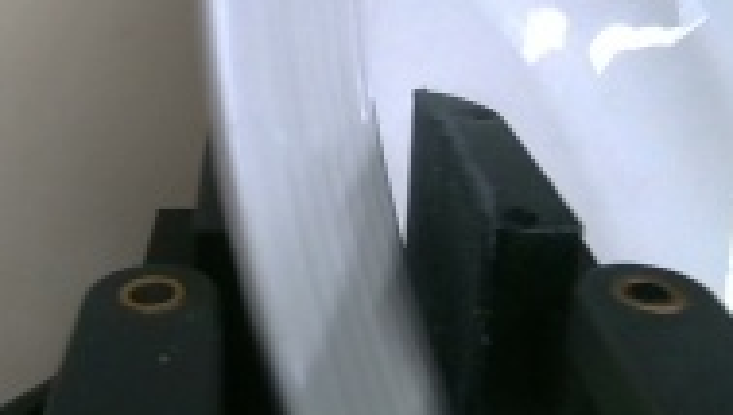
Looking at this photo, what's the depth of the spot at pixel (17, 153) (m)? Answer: roughly 0.109 metres
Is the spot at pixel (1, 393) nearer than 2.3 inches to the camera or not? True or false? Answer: false
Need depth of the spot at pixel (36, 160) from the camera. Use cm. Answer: roughly 11.1 centimetres
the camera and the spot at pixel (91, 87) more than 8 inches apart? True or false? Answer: false
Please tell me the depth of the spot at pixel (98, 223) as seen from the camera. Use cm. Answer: roughly 11.5 centimetres
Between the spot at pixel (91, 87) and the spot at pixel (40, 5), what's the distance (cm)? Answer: roughly 1.4 centimetres
